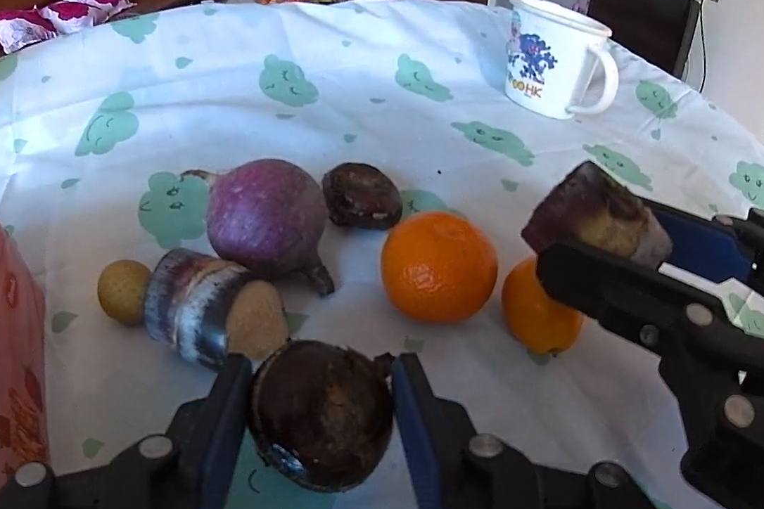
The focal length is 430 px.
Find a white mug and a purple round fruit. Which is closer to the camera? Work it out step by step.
White mug: at (555, 57), depth ≈ 29.6 cm
Purple round fruit: at (263, 215), depth ≈ 15.4 cm
Compare the depths: 15.4 < 29.6
Answer: purple round fruit
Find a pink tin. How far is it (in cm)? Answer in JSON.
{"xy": [3, 338], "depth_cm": 11.7}
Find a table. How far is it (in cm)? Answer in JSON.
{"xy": [263, 71], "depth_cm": 33.3}
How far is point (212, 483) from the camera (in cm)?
7.4
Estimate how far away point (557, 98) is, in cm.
32.2
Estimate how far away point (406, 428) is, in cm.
9.5
